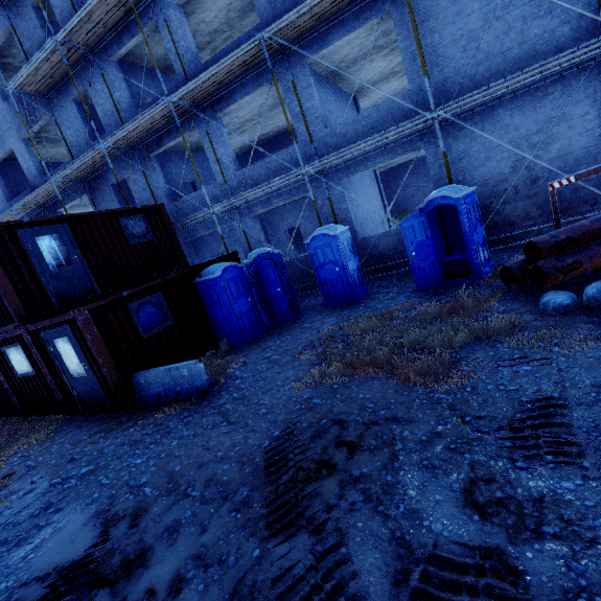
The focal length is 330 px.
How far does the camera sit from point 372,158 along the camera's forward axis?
11259 millimetres

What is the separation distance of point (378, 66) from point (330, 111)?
368cm

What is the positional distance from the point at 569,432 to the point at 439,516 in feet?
5.35

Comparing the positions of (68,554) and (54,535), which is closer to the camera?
(68,554)

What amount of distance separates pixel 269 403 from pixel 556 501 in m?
4.18

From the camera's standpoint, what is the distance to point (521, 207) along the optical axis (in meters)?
10.0

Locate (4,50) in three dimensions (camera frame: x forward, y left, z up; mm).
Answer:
(17711, 15610, 13218)

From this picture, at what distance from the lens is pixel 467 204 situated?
26.2 feet

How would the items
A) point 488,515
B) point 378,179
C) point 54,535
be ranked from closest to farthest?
point 488,515, point 54,535, point 378,179

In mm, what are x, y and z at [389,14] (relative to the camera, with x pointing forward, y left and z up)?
(9886, -2680, 8619)

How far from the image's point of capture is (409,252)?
8426 millimetres

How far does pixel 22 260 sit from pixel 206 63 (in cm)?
945

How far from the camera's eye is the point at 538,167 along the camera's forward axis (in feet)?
31.3

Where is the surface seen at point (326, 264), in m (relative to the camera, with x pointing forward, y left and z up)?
(10.23, -0.81, 1.10)

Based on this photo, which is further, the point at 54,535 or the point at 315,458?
the point at 54,535

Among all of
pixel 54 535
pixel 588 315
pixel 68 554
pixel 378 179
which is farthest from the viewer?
pixel 378 179

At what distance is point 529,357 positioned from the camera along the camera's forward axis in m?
4.64

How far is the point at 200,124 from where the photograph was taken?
13.4 metres

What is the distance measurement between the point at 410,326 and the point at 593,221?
401 cm

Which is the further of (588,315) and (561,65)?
(561,65)

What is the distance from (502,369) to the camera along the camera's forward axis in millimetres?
4629

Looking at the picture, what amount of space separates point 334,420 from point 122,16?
17.2 m

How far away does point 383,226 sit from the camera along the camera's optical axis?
18.1m
